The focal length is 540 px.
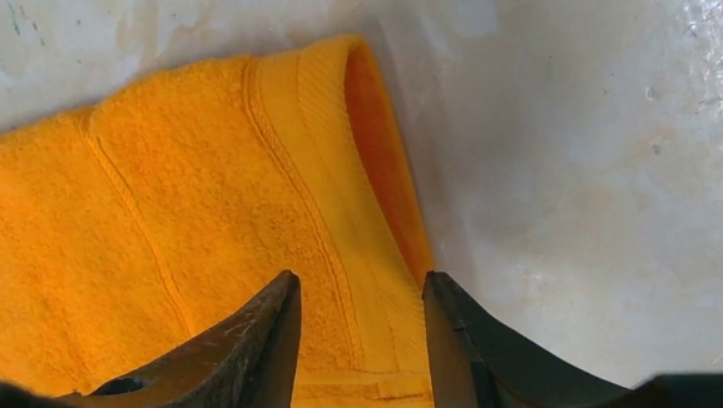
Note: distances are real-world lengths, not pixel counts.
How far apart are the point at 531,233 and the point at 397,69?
0.202 ft

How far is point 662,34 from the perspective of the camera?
0.421ft

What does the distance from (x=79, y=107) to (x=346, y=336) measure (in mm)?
127

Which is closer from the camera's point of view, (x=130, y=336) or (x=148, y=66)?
(x=148, y=66)

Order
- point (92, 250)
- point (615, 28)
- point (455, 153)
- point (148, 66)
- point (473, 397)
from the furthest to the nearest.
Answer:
point (92, 250) > point (148, 66) > point (455, 153) > point (615, 28) > point (473, 397)

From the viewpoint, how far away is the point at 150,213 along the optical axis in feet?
0.63

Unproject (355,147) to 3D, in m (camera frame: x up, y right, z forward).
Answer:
(0.016, -0.002, 0.150)

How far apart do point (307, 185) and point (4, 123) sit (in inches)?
5.41

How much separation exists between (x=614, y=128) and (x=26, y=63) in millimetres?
201

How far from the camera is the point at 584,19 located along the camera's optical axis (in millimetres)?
133

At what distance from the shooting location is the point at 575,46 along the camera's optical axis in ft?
0.45

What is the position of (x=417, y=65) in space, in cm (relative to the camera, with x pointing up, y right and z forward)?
(3.9, 1.6, 15.2)

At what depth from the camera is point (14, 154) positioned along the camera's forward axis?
207mm

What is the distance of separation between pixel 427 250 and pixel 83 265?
5.60 inches

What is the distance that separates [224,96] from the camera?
0.529 ft

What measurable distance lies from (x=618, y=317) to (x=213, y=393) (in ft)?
0.42

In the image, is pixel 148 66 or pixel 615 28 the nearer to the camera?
pixel 615 28

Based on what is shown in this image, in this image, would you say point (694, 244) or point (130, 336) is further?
point (130, 336)

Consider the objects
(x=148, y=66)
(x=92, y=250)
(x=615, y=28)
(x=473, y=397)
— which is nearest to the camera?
(x=473, y=397)

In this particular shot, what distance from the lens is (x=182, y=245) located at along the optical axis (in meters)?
0.19

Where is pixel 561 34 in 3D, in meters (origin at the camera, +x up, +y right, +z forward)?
(0.043, 0.051, 0.136)

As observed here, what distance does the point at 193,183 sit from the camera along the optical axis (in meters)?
0.18

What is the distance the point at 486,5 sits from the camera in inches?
5.52
